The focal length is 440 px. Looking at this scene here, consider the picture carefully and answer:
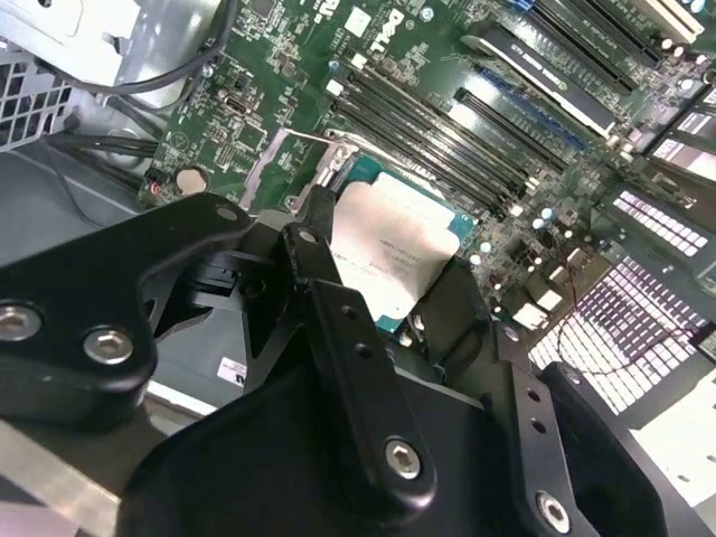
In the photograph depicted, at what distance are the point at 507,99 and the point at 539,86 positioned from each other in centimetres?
7.2

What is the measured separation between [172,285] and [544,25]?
0.895 ft

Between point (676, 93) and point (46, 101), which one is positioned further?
point (676, 93)

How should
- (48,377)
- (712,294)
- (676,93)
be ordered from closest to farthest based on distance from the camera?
1. (48,377)
2. (712,294)
3. (676,93)

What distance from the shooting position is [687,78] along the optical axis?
0.286 meters

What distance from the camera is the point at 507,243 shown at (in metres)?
0.342

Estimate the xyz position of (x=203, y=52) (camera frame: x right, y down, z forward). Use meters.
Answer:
(-0.088, -0.123, 0.252)

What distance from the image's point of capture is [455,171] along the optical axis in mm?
313

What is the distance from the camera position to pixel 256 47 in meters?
0.275

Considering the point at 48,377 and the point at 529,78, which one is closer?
the point at 48,377

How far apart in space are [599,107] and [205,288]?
0.223 m

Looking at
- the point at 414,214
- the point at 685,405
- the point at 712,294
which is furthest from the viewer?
the point at 712,294

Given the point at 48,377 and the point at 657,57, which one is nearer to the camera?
the point at 48,377

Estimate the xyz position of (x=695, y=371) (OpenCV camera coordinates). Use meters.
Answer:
(0.167, 0.052, 0.216)

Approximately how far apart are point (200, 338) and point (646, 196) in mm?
295

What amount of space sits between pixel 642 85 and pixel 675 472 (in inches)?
17.47

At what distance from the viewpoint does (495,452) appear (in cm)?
8.1

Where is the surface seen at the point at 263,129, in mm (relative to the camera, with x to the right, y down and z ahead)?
(-63, -93, 299)

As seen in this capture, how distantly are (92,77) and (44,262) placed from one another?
0.594 feet

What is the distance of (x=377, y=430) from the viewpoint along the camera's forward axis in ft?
0.209

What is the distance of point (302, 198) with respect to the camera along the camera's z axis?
12.30 inches

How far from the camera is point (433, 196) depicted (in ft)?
0.462

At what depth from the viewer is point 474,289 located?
0.451 feet
